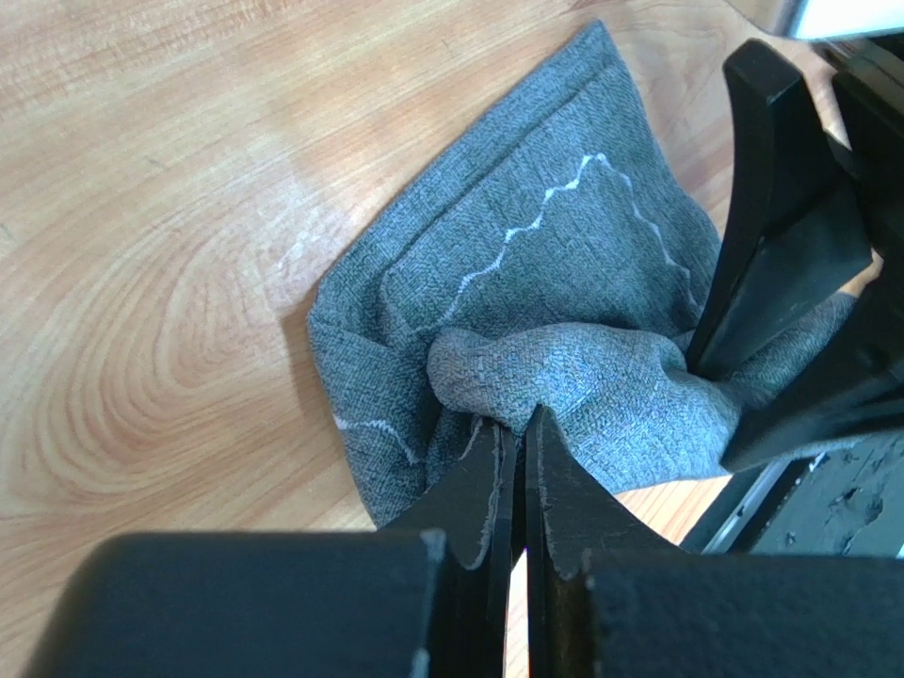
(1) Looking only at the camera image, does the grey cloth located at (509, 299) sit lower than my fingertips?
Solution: No
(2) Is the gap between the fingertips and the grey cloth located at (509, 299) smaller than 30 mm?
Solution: No
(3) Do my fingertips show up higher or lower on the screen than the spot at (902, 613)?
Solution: Higher
